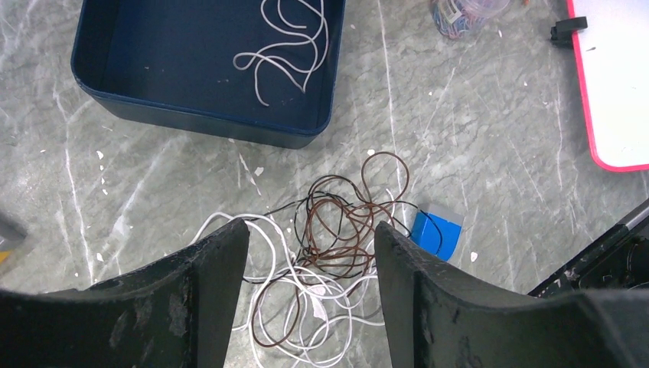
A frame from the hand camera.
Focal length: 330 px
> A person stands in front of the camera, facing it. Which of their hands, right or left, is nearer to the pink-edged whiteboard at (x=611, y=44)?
left
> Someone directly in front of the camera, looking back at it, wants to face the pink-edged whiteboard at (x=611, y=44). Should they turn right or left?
left
